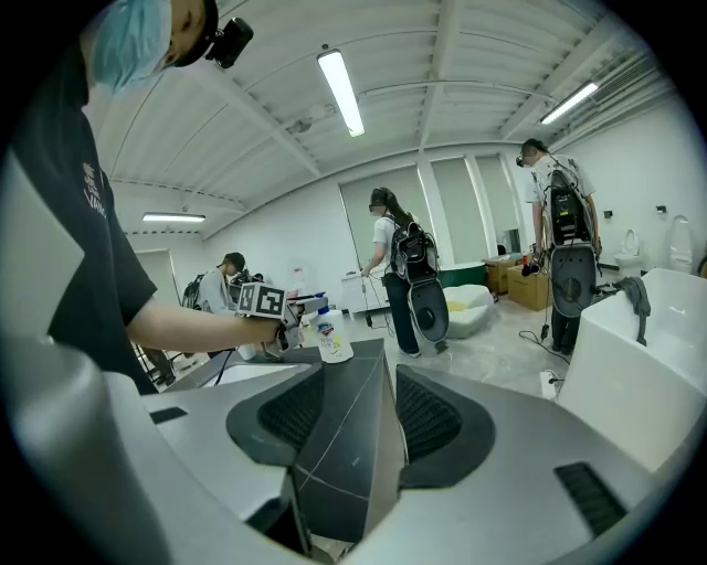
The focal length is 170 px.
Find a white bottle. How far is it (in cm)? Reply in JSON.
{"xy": [335, 345], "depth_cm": 43.2}
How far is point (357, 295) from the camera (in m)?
2.71
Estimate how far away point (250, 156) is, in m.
1.81
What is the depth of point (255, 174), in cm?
228.7
